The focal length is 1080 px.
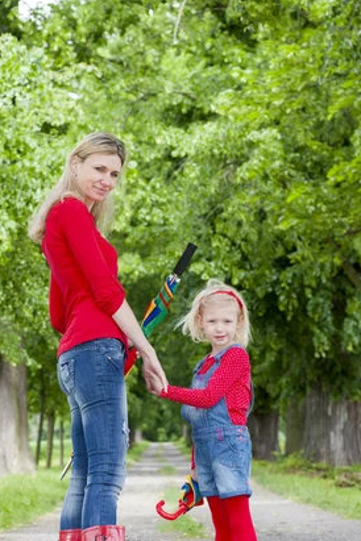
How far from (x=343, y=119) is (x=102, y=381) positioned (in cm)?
1308

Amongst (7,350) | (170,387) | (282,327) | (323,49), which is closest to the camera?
(170,387)

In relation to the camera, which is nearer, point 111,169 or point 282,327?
point 111,169

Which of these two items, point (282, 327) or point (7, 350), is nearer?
point (7, 350)

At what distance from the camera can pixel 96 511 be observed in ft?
15.4

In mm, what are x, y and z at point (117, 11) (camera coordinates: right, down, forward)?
(-1241, -5132, 21516)

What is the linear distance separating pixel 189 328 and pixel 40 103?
28.1 ft

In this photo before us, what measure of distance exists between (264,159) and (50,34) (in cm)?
627

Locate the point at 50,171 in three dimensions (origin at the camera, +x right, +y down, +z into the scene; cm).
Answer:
(-160, -122, 1330)

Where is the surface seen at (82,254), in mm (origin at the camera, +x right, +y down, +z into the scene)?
(-432, -70, 4737)

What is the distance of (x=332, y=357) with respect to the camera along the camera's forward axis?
68.9ft

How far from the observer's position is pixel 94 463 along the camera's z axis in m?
4.75

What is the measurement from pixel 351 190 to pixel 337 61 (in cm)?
252

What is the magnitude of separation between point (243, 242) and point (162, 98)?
3820mm

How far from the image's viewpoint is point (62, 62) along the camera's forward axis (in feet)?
68.5

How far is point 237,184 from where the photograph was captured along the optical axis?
20.0 metres

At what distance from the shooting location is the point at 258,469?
81.8ft

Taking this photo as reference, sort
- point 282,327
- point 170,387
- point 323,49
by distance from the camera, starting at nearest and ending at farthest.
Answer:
point 170,387, point 323,49, point 282,327

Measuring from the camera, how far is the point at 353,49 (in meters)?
10.0

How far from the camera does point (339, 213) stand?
14.0 m

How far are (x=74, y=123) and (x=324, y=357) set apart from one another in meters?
6.69

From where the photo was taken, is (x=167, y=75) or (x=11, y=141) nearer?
(x=11, y=141)

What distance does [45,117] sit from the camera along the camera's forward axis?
14.0m
